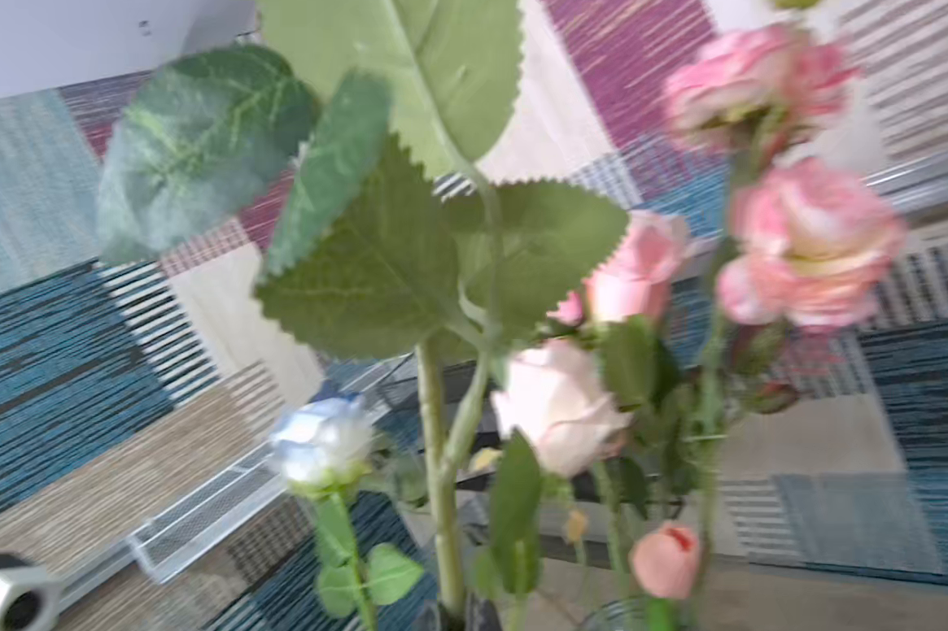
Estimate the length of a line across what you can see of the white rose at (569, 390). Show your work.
Real span ≈ 4.7 cm
Edge pixels: (527, 439), (595, 362)
Span in pixels = √((595 − 527)² + (439 − 362)²) = 103 px
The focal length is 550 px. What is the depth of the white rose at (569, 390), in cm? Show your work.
Distance = focal length × real span / span in pixels = 550 × 4.7 / 103 = 25.1 cm
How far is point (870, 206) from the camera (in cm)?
22.3
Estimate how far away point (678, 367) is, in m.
0.313
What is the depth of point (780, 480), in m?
0.632
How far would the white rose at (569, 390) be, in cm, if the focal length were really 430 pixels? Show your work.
Distance = focal length × real span / span in pixels = 430 × 4.7 / 103 = 19.6 cm
